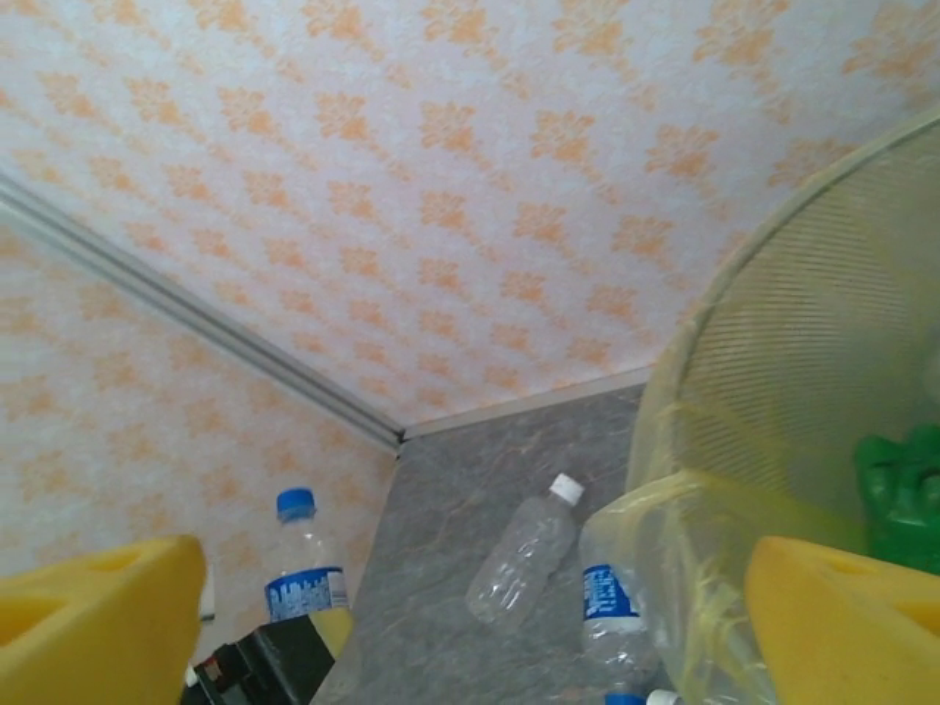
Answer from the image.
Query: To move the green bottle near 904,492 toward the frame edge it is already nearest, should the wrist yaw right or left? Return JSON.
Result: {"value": "left"}
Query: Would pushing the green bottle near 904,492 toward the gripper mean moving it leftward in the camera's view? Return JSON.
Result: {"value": "yes"}
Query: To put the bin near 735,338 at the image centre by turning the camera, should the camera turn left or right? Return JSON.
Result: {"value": "right"}
